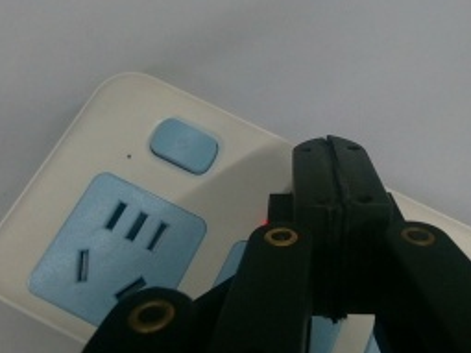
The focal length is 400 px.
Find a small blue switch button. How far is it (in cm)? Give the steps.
Pixel: (183, 145)
Endpoints: (156, 131), (214, 160)
Size in pixels = √((214 − 156)² + (160 − 131)²) = 65 px
Actual size ≈ 1.8 cm
Distance from the camera = focal length × actual size / size in pixels = 400 × 1.8 / 65 = 11.1 cm
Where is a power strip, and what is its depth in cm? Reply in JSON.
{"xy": [137, 211], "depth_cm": 10.6}
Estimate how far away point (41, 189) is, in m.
0.11
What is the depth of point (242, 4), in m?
0.17
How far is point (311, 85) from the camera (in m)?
0.16
